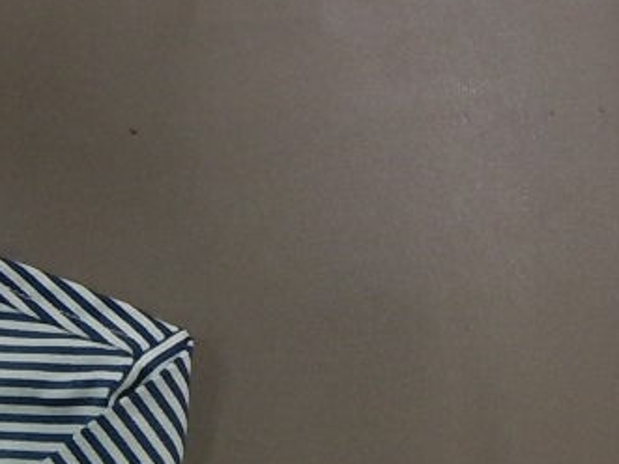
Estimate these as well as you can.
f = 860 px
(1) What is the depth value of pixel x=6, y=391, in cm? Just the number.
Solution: 31.3
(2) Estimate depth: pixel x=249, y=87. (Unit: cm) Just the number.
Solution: 35.3
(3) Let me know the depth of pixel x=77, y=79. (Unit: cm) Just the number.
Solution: 35.6
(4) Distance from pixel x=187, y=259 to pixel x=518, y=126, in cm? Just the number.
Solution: 14.1
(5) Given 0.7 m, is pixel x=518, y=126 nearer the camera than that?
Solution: yes
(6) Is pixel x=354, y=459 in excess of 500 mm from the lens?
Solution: no
